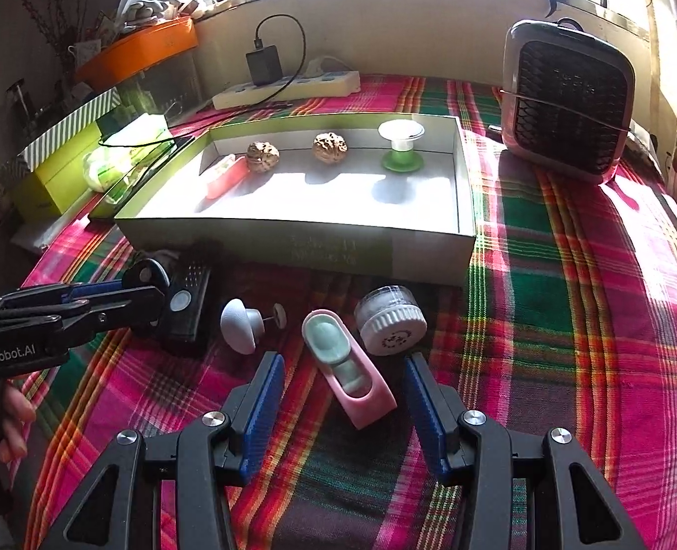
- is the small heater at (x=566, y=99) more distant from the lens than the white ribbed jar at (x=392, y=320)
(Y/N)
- Y
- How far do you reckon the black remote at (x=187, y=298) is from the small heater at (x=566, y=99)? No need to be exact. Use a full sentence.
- As the crow flies, the black remote at (x=187, y=298) to the small heater at (x=566, y=99) is 293 millimetres.
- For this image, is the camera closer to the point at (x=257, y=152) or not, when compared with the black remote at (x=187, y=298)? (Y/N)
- N
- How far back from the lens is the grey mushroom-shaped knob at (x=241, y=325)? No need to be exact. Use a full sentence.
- The scene depth at the grey mushroom-shaped knob at (x=241, y=325) is 127 millimetres.
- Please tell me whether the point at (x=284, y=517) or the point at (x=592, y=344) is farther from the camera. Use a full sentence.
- In terms of distance to the camera, between the point at (x=284, y=517) and the point at (x=592, y=344) the larger belongs to the point at (x=592, y=344).
